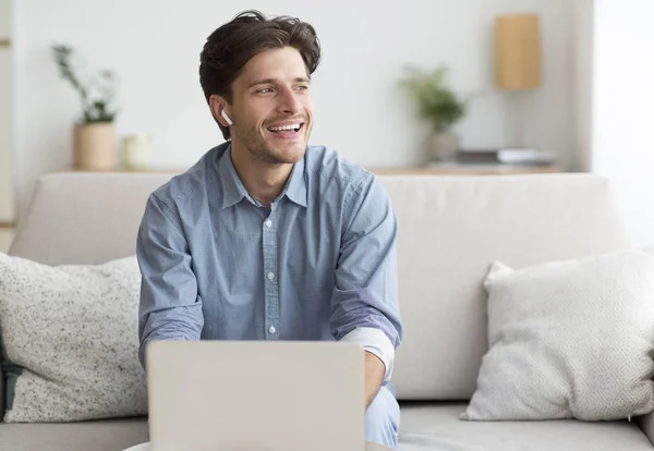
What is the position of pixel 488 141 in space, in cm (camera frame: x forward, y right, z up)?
(527, 80, 42)

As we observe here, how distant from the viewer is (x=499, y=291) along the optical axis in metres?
2.60

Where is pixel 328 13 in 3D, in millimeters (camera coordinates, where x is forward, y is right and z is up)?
(5199, 8, 1034)

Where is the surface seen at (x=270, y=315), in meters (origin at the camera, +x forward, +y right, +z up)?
(2.32, -0.12, -0.20)

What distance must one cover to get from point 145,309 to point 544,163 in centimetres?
301

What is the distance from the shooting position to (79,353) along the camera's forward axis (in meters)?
2.46

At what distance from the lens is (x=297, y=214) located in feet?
7.66

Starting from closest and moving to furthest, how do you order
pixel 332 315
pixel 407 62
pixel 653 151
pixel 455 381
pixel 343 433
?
pixel 343 433 → pixel 332 315 → pixel 455 381 → pixel 653 151 → pixel 407 62

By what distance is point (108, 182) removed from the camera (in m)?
2.82

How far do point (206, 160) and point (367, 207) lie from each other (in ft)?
1.28

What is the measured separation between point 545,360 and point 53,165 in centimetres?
348

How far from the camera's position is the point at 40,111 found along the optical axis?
5.27m

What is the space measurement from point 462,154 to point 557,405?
262cm

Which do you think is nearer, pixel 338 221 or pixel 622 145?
pixel 338 221

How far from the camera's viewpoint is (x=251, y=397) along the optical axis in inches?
59.4

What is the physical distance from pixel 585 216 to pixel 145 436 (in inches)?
49.0

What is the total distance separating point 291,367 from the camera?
1500mm

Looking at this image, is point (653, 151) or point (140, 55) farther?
point (140, 55)

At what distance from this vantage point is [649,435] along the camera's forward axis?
7.71 feet

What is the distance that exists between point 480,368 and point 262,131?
82 cm

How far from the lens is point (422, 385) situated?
2.65 m

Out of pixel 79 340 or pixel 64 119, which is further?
pixel 64 119

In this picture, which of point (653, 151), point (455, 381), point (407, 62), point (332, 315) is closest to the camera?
point (332, 315)
